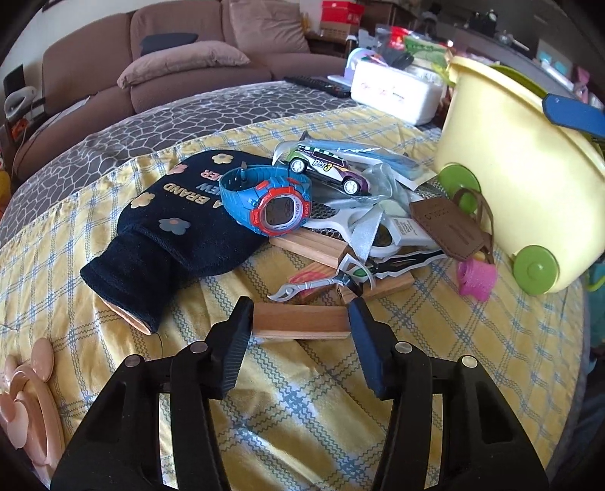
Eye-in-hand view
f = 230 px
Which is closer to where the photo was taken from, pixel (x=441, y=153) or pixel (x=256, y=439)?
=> pixel (x=256, y=439)
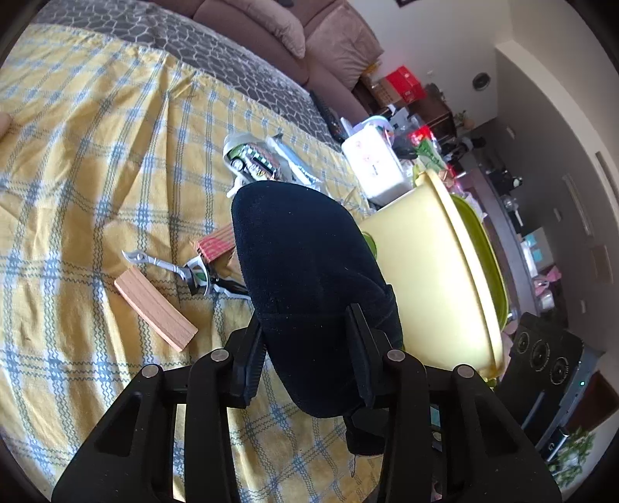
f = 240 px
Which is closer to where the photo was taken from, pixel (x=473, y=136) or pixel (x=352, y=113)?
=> pixel (x=352, y=113)
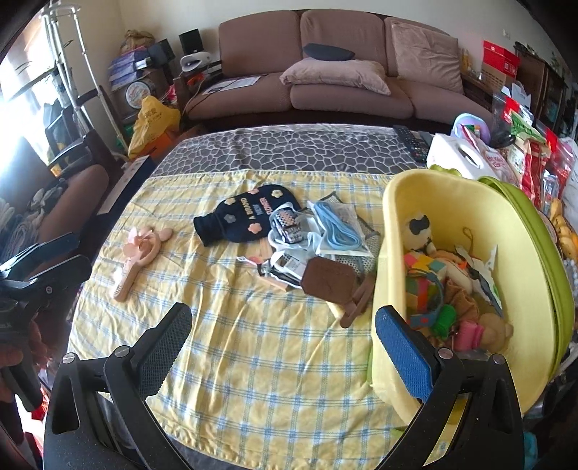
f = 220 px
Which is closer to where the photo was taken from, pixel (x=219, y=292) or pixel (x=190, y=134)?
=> pixel (x=219, y=292)
